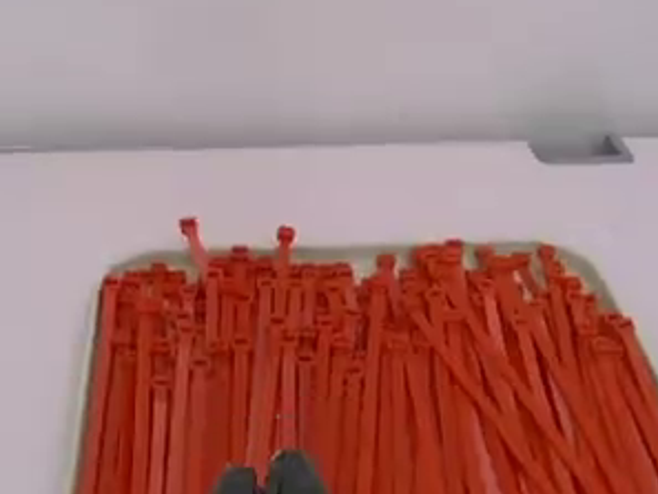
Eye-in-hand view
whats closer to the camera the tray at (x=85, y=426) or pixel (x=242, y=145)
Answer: The tray at (x=85, y=426) sits closer.
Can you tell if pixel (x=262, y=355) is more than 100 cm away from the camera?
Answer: No.
